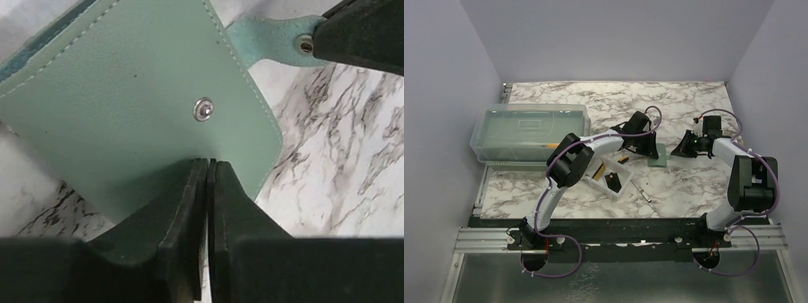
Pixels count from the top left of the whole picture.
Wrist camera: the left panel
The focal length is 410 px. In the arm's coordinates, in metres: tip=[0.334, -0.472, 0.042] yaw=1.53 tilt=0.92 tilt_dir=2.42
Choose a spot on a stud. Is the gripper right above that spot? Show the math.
Stud: at (203, 110)
Where the gripper would land: (207, 170)
Error right in the picture: about -0.001 m
Error up in the picture: about 0.022 m
Picture right, in the arm's axes = (cos(yaw), sin(yaw)) = (cos(1.53), sin(1.53)) = (0.041, 0.999)
Picture up, in the arm's axes = (-sin(yaw), cos(yaw)) = (-0.999, 0.041)
Move = error right * picture right + error up * picture up = -0.001 * (0.041, 0.999) + 0.022 * (-0.999, 0.041) = (-0.022, 0.000) m
New position = tip + move = (0.334, -0.472) + (-0.022, 0.000) = (0.312, -0.472) m
Distance to move = sqrt((-0.022)^2 + 0.000^2) = 0.022 m
Lined up (within 0.02 m)? 0.022 >= 0.02, so no
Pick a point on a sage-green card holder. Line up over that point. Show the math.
Sage-green card holder: at (120, 94)
Where the gripper would land: (207, 170)
Error right in the picture: about -0.033 m
Error up in the picture: about 0.032 m
Picture right, in the arm's axes = (cos(yaw), sin(yaw)) = (cos(1.53), sin(1.53)) = (0.041, 0.999)
Picture up, in the arm's axes = (-sin(yaw), cos(yaw)) = (-0.999, 0.041)
Move = error right * picture right + error up * picture up = -0.033 * (0.041, 0.999) + 0.032 * (-0.999, 0.041) = (-0.033, -0.032) m
New position = tip + move = (0.334, -0.472) + (-0.033, -0.032) = (0.301, -0.504) m
Distance to move = sqrt((-0.033)^2 + (-0.032)^2) = 0.046 m
Lined up to begin with (within 0.02 m)? 0.046 >= 0.02, so no
